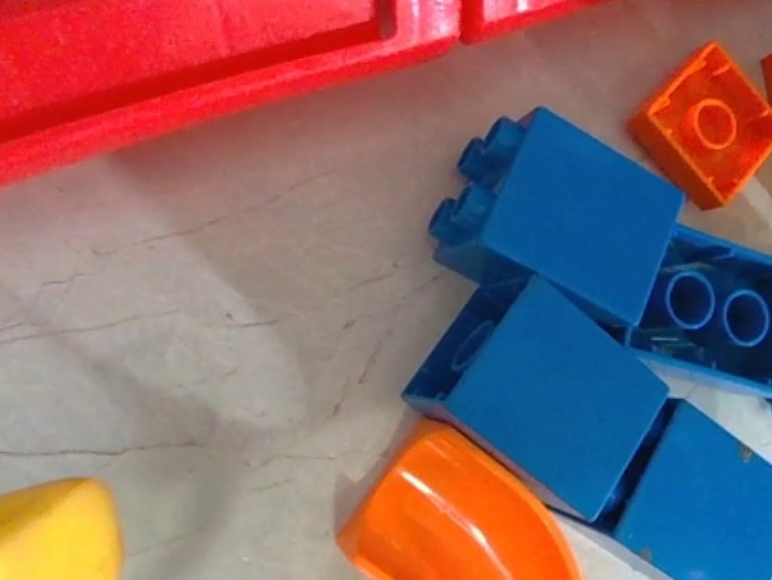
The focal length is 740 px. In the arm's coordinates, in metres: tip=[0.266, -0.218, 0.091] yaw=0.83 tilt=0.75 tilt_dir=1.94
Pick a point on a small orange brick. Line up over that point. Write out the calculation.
Small orange brick: pixel (706, 125)
Spot straight below the gripper: (359, 467)
Offset right in the image ≈ 0.087 m
Offset up in the image ≈ 0.083 m
Image right, in the arm's axes = (cos(yaw), sin(yaw)) = (cos(0.83), sin(0.83)) = (0.675, 0.738)
Image up, in the arm's axes = (-sin(yaw), cos(yaw)) = (-0.738, 0.675)
Move = offset right * image right + offset up * image up = 0.087 * (0.675, 0.738) + 0.083 * (-0.738, 0.675) = (-0.003, 0.120) m
New position = tip + move = (0.266, -0.218) + (-0.003, 0.120) = (0.263, -0.098) m
Distance to move = sqrt((-0.003)^2 + 0.120^2) = 0.120 m
Lined up before moving (within 0.02 m)? 0.120 >= 0.02, so no
